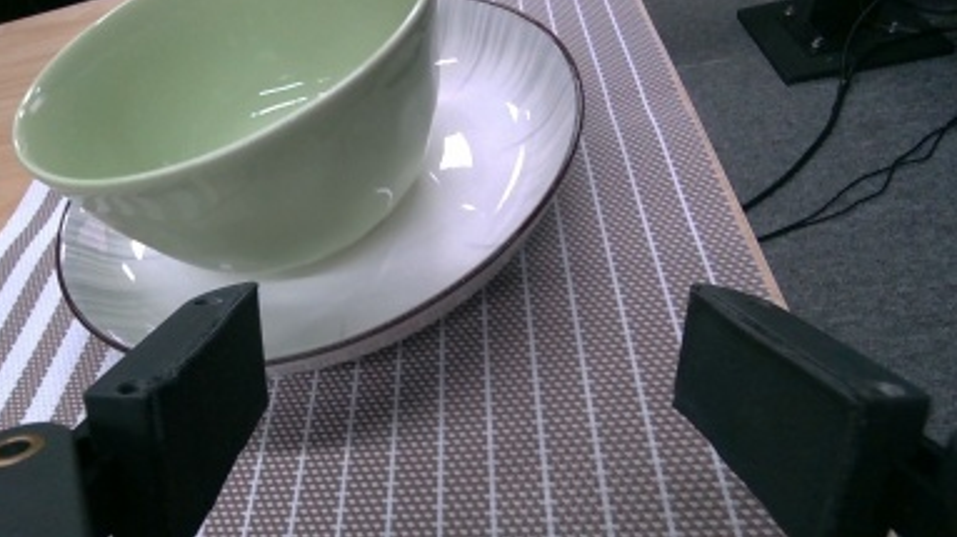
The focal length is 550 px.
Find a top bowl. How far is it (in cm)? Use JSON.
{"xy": [223, 118], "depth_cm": 20.2}
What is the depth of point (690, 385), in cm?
8.9
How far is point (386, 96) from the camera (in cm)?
12.5
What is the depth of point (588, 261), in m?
0.16
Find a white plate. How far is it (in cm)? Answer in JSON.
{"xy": [343, 305], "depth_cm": 16.9}
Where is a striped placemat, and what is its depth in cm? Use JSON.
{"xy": [483, 453], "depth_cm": 13.6}
